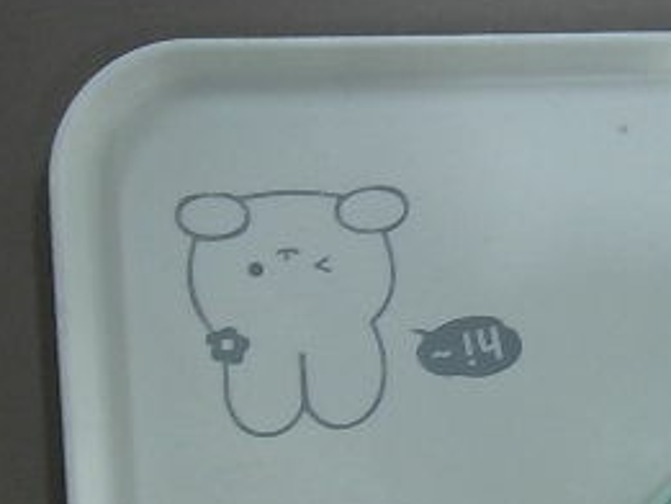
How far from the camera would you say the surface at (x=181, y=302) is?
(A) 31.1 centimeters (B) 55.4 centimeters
(A) 31.1 centimeters
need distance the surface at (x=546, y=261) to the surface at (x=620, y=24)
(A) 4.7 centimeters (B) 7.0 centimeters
(B) 7.0 centimeters
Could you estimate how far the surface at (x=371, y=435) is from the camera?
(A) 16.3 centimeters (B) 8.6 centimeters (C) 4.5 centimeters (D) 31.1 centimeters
(D) 31.1 centimeters
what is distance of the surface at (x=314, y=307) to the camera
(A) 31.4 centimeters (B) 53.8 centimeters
(A) 31.4 centimeters
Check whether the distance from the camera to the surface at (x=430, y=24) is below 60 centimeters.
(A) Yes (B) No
(A) Yes
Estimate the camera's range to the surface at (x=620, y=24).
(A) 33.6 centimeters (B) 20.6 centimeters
(A) 33.6 centimeters
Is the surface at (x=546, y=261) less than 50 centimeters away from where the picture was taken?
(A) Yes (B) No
(A) Yes
